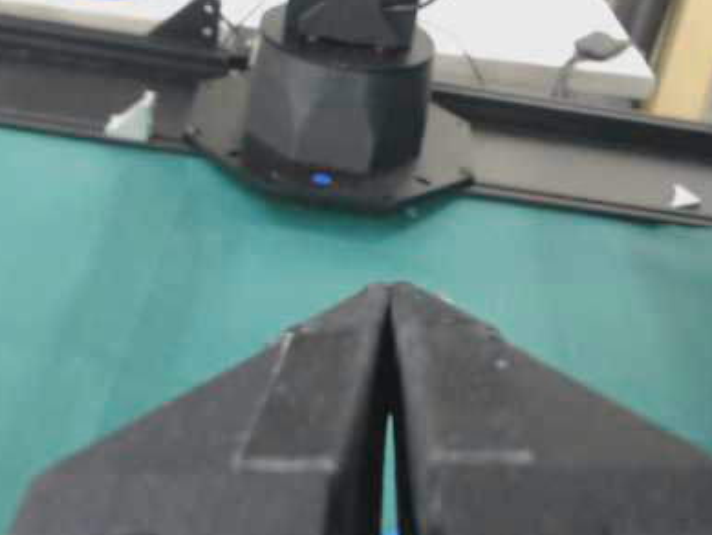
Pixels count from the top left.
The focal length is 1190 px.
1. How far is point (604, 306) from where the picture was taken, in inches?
25.9
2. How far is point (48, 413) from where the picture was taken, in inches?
20.7
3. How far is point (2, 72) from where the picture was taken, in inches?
33.6
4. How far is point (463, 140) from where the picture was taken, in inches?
31.3
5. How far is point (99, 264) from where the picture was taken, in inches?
25.1
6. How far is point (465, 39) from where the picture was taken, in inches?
43.1
